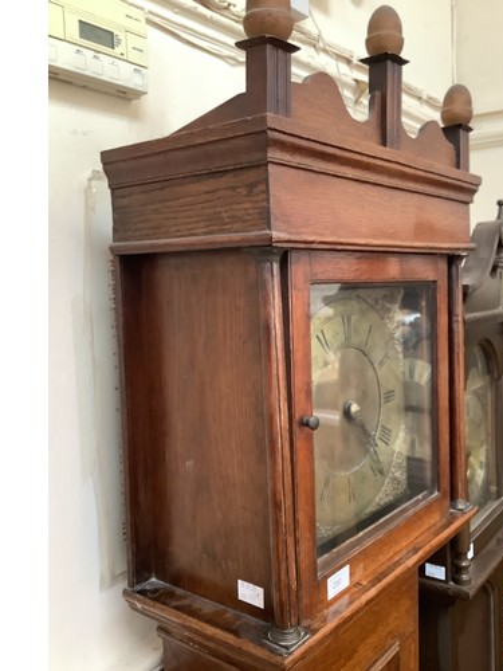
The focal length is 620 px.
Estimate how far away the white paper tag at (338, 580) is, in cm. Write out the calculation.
Edges: (349, 564), (327, 600)
Actual size ≈ 5.9 cm
Size in the image = √((349 - 327)² + (600 - 564)²) = 42 px
Distance = focal length × actual size / size in the image = 620 × 5.9 / 42 = 87.1 cm
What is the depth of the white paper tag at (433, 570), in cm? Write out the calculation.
Edges: (424, 569), (446, 574)
Actual size ≈ 4.8 cm
Size in the image = √((446 - 424)² + (574 - 569)²) = 23 px
Distance = focal length × actual size / size in the image = 620 × 4.8 / 23 = 129.4 cm
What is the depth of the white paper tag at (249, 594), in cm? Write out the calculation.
Edges: (238, 579), (263, 609)
Actual size ≈ 5.3 cm
Size in the image = √((263 - 238)² + (609 - 579)²) = 39 px
Distance = focal length × actual size / size in the image = 620 × 5.3 / 39 = 84.3 cm
